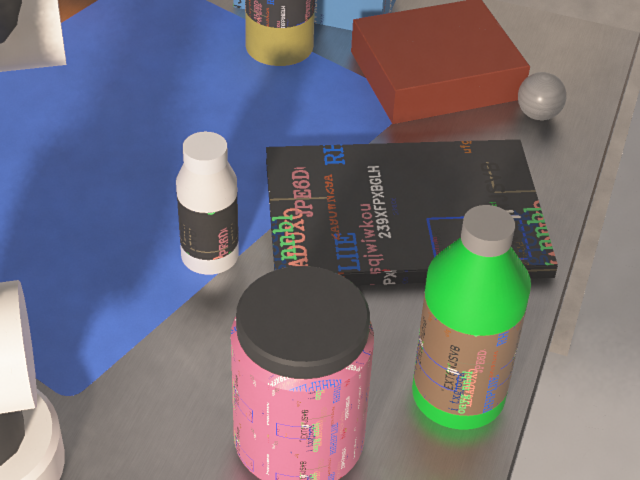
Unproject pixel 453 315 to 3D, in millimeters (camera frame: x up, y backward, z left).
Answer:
(-45, -735, -79)

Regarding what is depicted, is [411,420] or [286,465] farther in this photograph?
[411,420]

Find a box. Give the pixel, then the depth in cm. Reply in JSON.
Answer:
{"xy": [438, 60], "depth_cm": 102.8}

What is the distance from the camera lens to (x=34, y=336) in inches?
33.51

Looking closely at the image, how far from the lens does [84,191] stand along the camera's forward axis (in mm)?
955

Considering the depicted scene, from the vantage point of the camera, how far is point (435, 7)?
1082mm

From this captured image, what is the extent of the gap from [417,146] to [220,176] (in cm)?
20.6

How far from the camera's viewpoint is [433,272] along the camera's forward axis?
74.7 centimetres

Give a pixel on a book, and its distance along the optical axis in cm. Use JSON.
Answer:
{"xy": [397, 205], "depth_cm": 93.6}

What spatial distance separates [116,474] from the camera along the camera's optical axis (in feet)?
2.54

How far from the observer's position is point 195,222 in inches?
33.91

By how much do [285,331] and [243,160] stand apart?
0.31 m

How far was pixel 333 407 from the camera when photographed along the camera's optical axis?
71.2 centimetres

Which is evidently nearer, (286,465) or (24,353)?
(24,353)

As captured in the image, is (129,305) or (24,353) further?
(129,305)

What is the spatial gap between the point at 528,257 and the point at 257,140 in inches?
9.68

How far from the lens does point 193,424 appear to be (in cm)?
80.3

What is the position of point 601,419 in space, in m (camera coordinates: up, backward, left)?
(-0.247, -1.697, -0.387)

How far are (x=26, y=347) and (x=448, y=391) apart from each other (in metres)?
0.27
